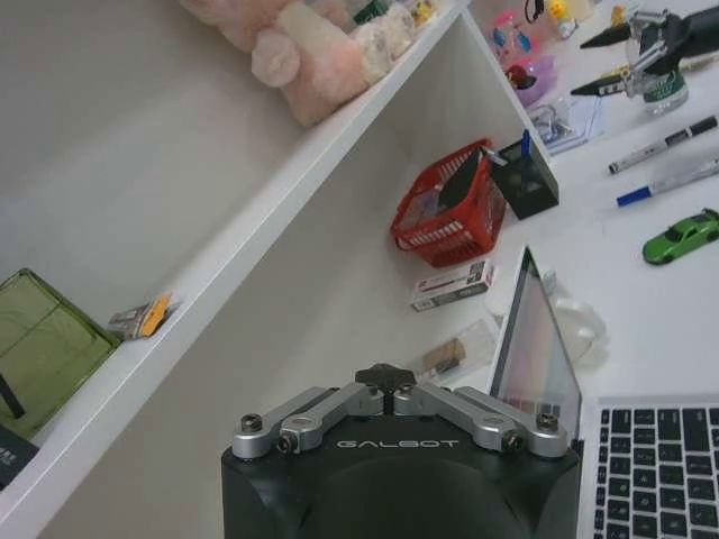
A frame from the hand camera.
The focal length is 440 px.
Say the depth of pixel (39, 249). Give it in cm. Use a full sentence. From the viewpoint of this photo, pixel (39, 249) is 44.2 cm away.
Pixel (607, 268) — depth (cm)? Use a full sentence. From the viewpoint of this photo, pixel (607, 268) is 56.1 cm away.
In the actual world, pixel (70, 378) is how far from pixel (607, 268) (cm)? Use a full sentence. The actual distance between pixel (70, 378) and pixel (607, 268) is close to 58.8 cm.
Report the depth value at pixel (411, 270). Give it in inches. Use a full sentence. Looking through the camera, pixel (411, 270) is about 34.1 in away.
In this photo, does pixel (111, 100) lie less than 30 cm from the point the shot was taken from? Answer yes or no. No.
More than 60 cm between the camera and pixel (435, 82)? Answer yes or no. Yes.
